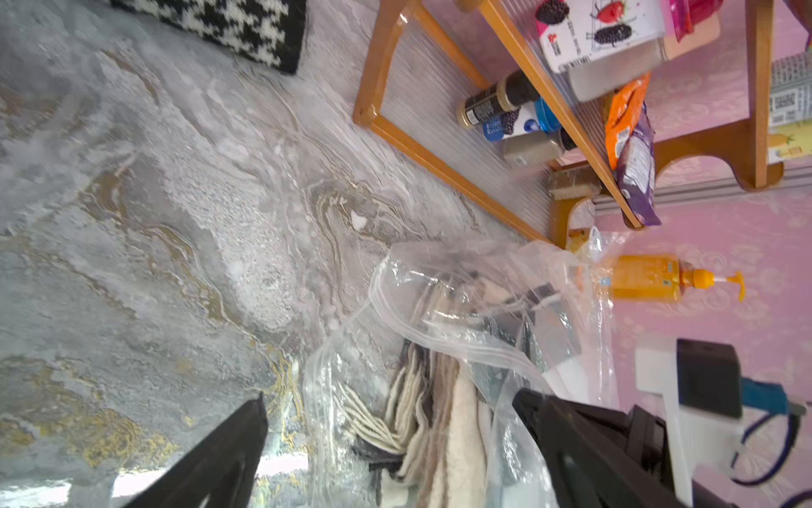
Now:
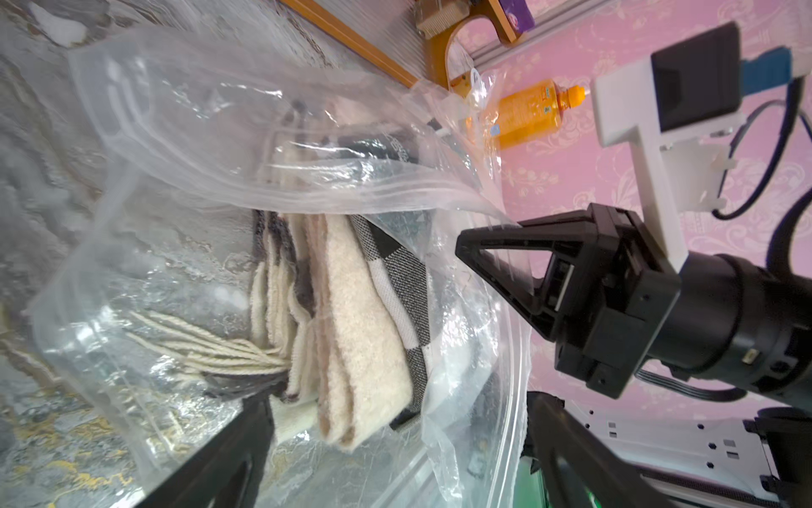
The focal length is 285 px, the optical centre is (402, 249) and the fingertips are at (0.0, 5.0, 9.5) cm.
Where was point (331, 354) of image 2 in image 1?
[439, 463]
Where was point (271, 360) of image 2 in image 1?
[393, 443]
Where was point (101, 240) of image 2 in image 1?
[339, 337]
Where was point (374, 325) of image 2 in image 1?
[472, 452]
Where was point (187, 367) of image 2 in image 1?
[351, 428]
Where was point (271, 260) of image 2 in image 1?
[411, 369]
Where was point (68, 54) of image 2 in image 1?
[357, 235]
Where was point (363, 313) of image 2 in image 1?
[467, 440]
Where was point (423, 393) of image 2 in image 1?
out of view
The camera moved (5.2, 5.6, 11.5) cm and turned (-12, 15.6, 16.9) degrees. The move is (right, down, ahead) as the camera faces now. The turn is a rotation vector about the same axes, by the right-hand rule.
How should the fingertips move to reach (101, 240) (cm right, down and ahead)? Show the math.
Match in image 1: (339, 337)
Lens distortion: small
Corrected for the turn = (339, 337) rotated by (12, -15.6, -16.9) degrees = (279, 307)
Parallax in x = 279 - 101 = 178 px
Pixels from centre = 279 - 402 = -123 px
Depth = (focal length * move right - pixels from centre * move ahead) / parallax = (285 * 5.2 - (-123) * 11.5) / 178 = (1482 - (-1414.5)) / 178 = 2896.5 / 178 = 16.3 cm
Right of the camera = (x - centre x) * depth / focal length = (101 - 402) * 16.3 / 285 = -17.2 cm
Down from the camera = (y - centre y) * depth / focal length = (240 - 249) * 16.3 / 285 = -0.5 cm
From the fingertips = (right, down, depth) - fingertips = (-17.2, -0.5, 16.3) - (0.0, 5.0, 9.5) = (-17.2, -5.5, 6.8) cm
If I closed now, would that point be between the fingertips? no
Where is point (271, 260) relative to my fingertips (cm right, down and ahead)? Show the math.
Match in image 1: (411, 369)
Lens distortion: small
Corrected for the turn = (411, 369) rotated by (12, -15.6, -16.9) degrees = (360, 309)
Parallax in x = 360 - 271 = 89 px
Pixels from centre = 360 - 402 = -42 px
Depth = (focal length * move right - pixels from centre * move ahead) / parallax = (285 * 5.2 - (-42) * 11.5) / 89 = (1482 - (-483)) / 89 = 1965 / 89 = 22.1 cm
Right of the camera = (x - centre x) * depth / focal length = (271 - 402) * 22.1 / 285 = -10.2 cm
Down from the camera = (y - centre y) * depth / focal length = (260 - 249) * 22.1 / 285 = 0.9 cm
From the fingertips = (right, down, depth) - fingertips = (-10.2, 0.9, 22.1) - (0.0, 5.0, 9.5) = (-10.2, -4.1, 12.6) cm
If I closed now, would that point be between the fingertips? no
